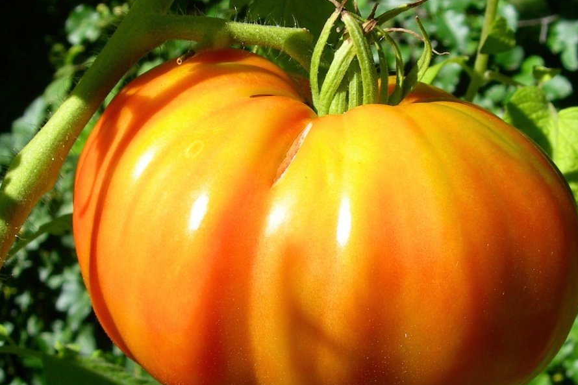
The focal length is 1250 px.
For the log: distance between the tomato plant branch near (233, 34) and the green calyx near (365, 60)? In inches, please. 1.2 inches
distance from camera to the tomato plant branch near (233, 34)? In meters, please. 0.274 meters
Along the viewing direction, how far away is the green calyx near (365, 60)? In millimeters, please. 263 millimeters
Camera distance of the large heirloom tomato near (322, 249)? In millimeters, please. 240 millimeters
